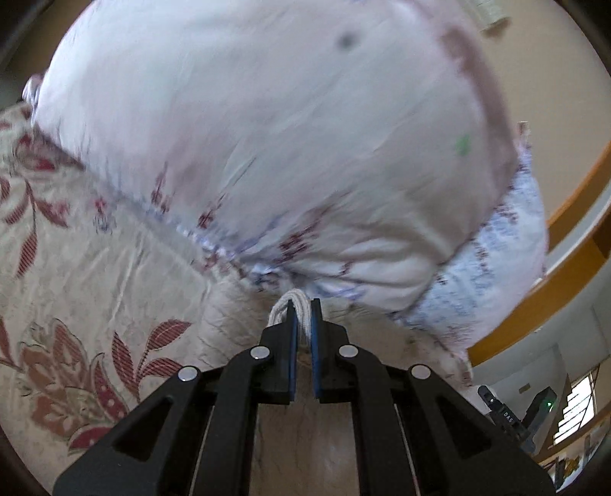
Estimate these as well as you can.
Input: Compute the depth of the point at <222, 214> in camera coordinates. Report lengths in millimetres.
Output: 147
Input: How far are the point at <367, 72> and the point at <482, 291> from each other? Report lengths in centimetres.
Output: 41.0
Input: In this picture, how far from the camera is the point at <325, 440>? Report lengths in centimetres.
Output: 14.1
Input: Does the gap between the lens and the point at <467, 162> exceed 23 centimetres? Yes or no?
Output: no
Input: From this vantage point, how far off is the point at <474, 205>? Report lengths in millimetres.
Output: 206
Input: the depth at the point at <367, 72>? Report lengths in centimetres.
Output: 10.1
